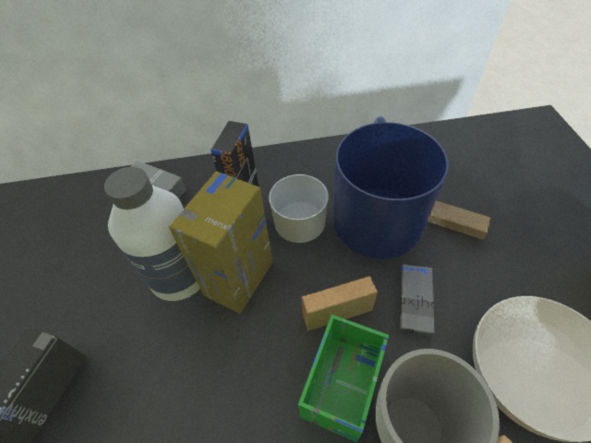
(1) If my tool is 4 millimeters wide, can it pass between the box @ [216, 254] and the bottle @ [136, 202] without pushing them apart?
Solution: Yes
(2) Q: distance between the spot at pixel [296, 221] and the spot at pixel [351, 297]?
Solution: Approx. 90 millimeters
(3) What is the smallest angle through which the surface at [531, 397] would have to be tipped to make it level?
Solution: Approx. 0°
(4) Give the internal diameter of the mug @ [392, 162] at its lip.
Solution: Approx. 92 millimeters
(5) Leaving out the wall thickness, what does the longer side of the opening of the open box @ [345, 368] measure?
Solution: Approx. 65 millimeters
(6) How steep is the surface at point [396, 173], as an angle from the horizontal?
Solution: Approx. 88°
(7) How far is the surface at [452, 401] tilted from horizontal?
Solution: Approx. 82°
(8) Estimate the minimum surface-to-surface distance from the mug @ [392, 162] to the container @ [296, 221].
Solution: Approx. 6 millimeters
